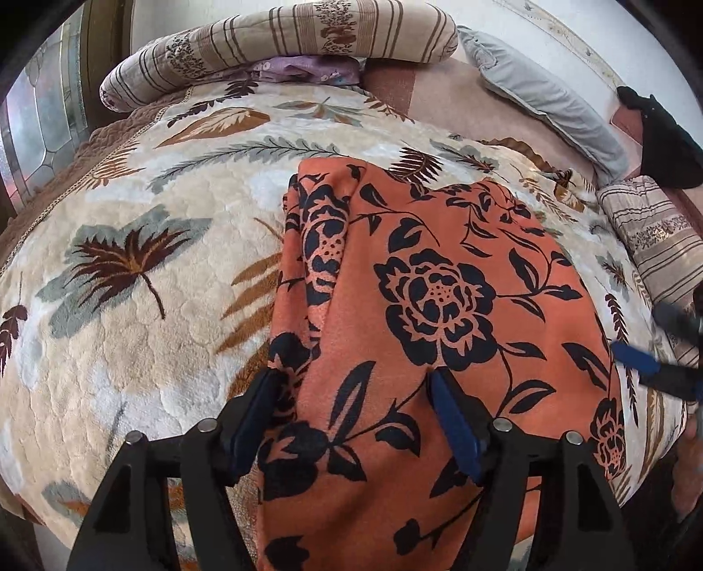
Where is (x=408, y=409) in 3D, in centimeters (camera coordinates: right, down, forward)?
(2.1, 3.9, 9.2)

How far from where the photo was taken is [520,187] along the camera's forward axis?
1.260 feet

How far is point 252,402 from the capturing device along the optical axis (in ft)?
0.275

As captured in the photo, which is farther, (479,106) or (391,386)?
(479,106)

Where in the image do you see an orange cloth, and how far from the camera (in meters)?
(439, 316), 0.122 meters

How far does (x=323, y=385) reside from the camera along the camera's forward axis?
0.299 feet

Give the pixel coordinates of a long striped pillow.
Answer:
(281, 39)

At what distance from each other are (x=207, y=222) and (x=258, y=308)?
92 millimetres

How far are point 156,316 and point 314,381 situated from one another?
11.1cm

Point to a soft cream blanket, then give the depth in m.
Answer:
(131, 307), 0.126 m

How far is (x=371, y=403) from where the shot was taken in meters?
0.090

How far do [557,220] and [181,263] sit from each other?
53.6 cm

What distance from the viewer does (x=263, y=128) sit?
0.297 metres

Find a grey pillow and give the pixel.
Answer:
[545,96]

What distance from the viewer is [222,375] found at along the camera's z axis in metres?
0.121

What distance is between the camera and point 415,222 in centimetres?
15.3

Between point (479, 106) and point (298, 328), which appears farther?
point (479, 106)

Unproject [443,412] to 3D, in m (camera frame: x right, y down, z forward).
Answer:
(0.033, 0.040, 0.088)

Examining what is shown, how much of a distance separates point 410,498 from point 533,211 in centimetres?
43.6

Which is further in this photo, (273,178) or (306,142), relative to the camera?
(306,142)

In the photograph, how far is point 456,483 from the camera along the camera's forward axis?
0.080 meters
